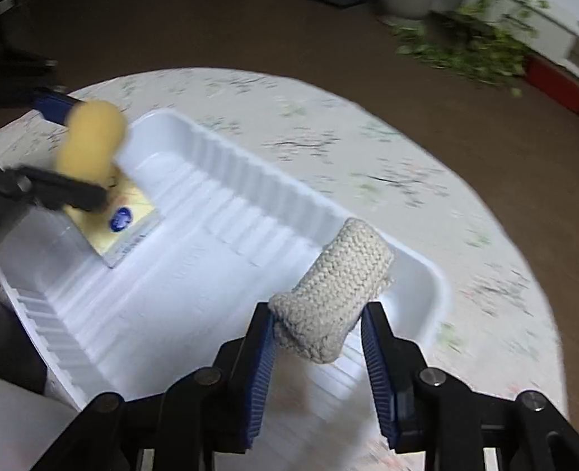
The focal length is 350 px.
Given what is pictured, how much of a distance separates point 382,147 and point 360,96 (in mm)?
899

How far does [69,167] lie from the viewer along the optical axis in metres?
0.147

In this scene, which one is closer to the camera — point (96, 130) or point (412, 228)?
point (96, 130)

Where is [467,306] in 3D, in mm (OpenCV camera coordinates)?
(122, 50, 212)

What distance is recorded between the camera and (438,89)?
1133mm

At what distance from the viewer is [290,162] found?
27.8cm

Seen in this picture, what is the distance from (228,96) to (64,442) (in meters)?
0.330

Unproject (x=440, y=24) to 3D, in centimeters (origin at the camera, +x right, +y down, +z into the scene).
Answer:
(76.1, -109.0, 140.0)

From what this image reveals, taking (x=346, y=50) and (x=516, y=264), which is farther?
(x=346, y=50)

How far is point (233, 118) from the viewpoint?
0.307 meters

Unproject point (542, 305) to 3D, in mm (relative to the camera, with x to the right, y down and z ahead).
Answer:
(194, 56, 209)

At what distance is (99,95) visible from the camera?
0.335 m

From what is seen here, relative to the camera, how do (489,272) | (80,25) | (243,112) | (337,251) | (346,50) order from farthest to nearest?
(80,25) → (346,50) → (243,112) → (489,272) → (337,251)

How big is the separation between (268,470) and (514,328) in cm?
18.9

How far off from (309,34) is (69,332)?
150.6 centimetres

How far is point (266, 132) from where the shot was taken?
11.69 inches

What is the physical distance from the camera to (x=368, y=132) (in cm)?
30.0

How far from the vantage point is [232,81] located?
339 mm

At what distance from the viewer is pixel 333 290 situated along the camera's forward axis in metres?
0.119

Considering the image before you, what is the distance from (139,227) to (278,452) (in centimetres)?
16.7

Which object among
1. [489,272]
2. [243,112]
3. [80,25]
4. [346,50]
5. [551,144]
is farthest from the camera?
[80,25]

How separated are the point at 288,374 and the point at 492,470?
142mm

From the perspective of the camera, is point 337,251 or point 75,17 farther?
point 75,17
